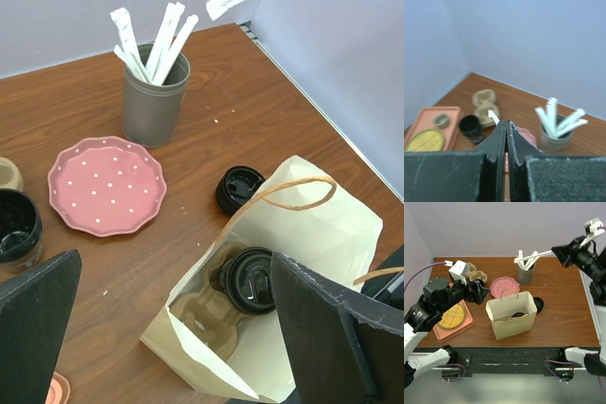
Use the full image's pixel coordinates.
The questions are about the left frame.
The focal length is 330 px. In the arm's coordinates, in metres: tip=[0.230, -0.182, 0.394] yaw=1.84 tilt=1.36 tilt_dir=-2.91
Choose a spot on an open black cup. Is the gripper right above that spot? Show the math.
Open black cup: at (0, 225)
Going straight down, the gripper lands at: (130, 349)
Error right in the picture ≈ -0.195 m
Error up in the picture ≈ 0.144 m
Picture right, in the arm's axes = (cos(yaw), sin(yaw)) = (cos(1.84), sin(1.84)) = (-0.266, 0.964)
Picture up, in the arm's axes = (-sin(yaw), cos(yaw)) = (-0.964, -0.266)
Move = error right * picture right + error up * picture up = -0.195 * (-0.266, 0.964) + 0.144 * (-0.964, -0.266) = (-0.087, -0.226) m
New position = tip + move = (0.230, -0.182) + (-0.087, -0.226) = (0.143, -0.408) m
Distance to move = sqrt((-0.087)^2 + (-0.226)^2) = 0.242 m
Lined up (within 0.02 m)? 0.242 >= 0.02, so no
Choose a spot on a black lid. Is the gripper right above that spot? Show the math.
Black lid: at (250, 279)
Going straight down, the gripper lands at: (130, 349)
Error right in the picture ≈ 0.142 m
Error up in the picture ≈ 0.076 m
Picture right, in the arm's axes = (cos(yaw), sin(yaw)) = (cos(1.84), sin(1.84)) = (-0.266, 0.964)
Picture up, in the arm's axes = (-sin(yaw), cos(yaw)) = (-0.964, -0.266)
Move = error right * picture right + error up * picture up = 0.142 * (-0.266, 0.964) + 0.076 * (-0.964, -0.266) = (-0.111, 0.117) m
New position = tip + move = (0.230, -0.182) + (-0.111, 0.117) = (0.119, -0.065) m
Distance to move = sqrt((-0.111)^2 + 0.117^2) = 0.161 m
Lined up (within 0.02 m)? 0.161 >= 0.02, so no
